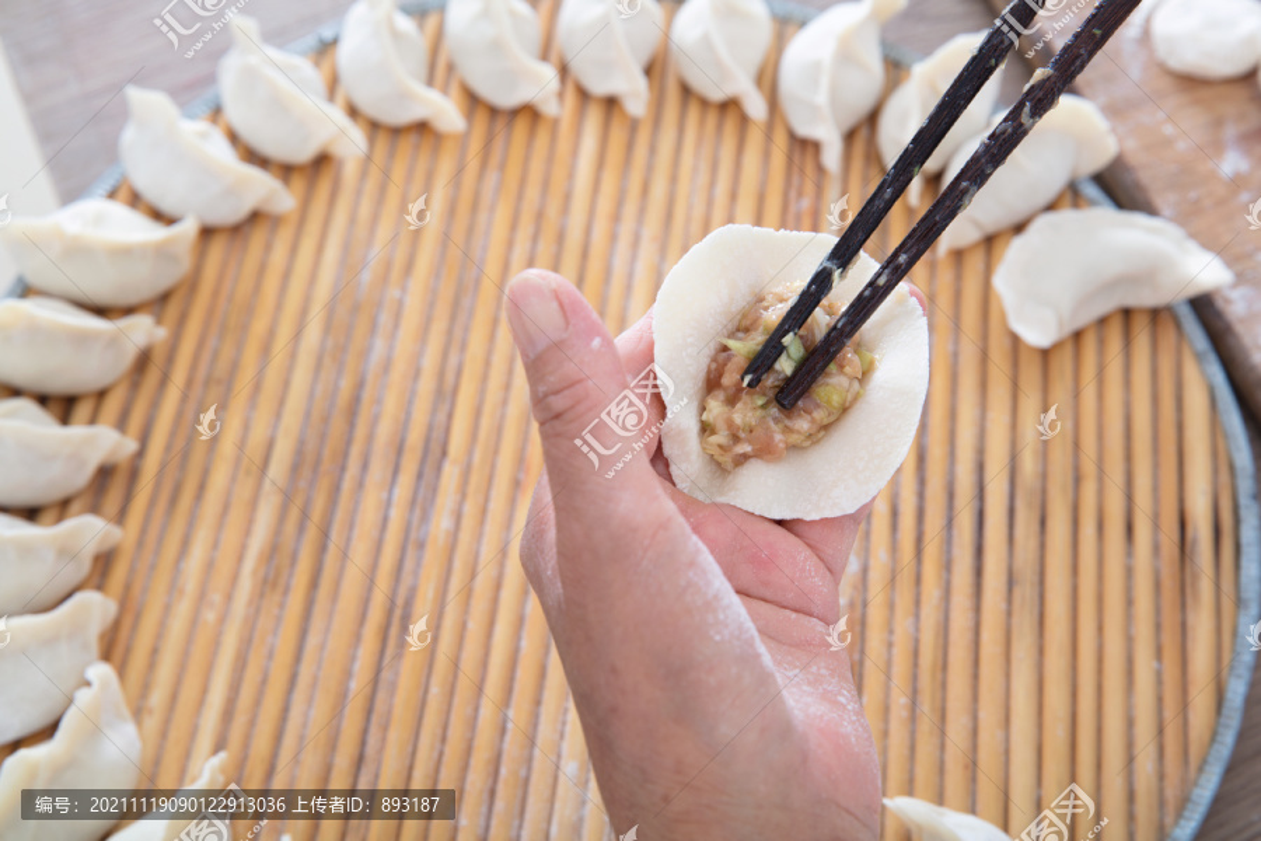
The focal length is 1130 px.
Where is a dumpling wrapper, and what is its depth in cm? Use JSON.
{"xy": [846, 438], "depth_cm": 29.2}
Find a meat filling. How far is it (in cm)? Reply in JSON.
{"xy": [757, 407], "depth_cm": 29.0}
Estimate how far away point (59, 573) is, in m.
0.347
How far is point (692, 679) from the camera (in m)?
0.246
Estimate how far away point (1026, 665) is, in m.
0.345
